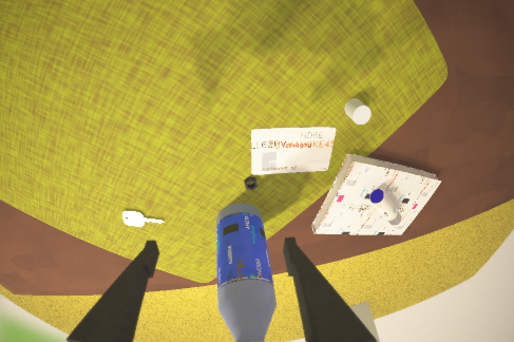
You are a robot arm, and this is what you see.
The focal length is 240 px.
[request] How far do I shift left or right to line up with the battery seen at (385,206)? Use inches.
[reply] right: 7.5 in
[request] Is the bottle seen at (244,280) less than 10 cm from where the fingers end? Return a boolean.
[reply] true
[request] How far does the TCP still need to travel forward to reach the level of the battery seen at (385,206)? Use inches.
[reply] 3.7 in
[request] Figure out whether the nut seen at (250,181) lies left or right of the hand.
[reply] right
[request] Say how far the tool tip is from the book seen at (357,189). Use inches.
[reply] 7.6 in
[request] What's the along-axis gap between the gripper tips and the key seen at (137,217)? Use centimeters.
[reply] 12.2 cm
